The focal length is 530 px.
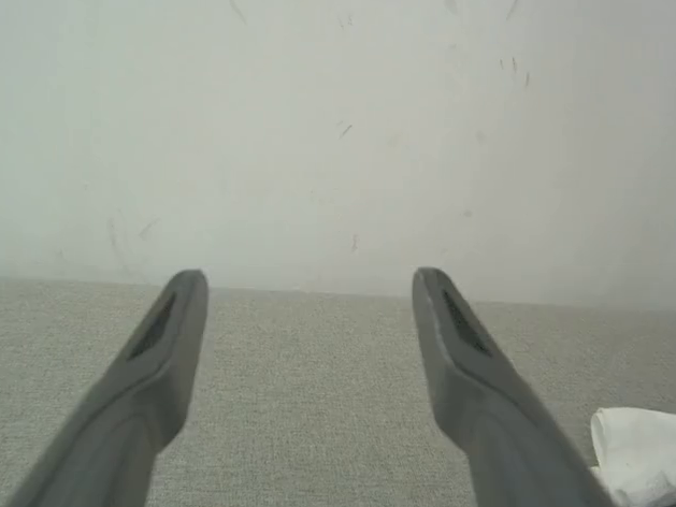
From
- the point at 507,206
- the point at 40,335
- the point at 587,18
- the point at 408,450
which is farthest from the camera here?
the point at 507,206

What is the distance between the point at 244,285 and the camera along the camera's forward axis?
0.62 meters

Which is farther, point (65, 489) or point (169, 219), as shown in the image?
point (169, 219)

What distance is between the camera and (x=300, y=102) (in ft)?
1.73

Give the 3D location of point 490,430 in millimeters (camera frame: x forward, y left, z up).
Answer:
(74, -20, -24)

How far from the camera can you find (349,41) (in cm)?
50.4

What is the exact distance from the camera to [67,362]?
0.34m

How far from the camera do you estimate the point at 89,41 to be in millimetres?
477

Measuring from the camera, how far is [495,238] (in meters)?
0.63

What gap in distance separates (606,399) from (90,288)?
1.322ft

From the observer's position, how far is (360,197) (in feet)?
1.92

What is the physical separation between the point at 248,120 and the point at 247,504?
0.37m

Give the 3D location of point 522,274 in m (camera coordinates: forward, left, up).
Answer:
(0.661, -0.225, -0.026)

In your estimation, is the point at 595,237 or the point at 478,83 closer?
the point at 478,83

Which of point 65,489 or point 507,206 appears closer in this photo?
point 65,489

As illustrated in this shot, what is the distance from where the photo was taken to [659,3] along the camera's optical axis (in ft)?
1.72

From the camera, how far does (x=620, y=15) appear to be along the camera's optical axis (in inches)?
20.64

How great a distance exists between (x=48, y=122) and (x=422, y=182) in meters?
0.39

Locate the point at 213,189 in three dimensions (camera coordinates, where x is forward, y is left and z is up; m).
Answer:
(0.561, 0.132, 0.067)

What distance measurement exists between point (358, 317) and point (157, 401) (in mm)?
368

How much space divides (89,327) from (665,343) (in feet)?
1.55

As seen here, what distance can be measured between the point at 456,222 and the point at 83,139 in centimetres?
40.8

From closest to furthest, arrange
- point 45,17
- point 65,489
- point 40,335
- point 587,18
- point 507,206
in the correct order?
point 65,489, point 40,335, point 45,17, point 587,18, point 507,206
